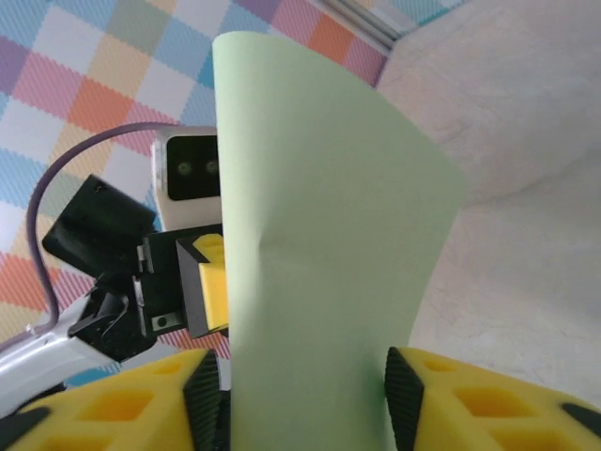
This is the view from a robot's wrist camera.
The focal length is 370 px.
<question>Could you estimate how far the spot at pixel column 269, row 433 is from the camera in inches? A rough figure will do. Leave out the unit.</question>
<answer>3</answer>
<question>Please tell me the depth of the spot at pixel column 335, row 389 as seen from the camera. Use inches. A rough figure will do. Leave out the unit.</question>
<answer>4</answer>
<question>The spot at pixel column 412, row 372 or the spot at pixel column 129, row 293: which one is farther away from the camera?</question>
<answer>spot at pixel column 129, row 293</answer>
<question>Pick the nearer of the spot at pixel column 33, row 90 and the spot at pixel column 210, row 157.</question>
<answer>spot at pixel column 210, row 157</answer>
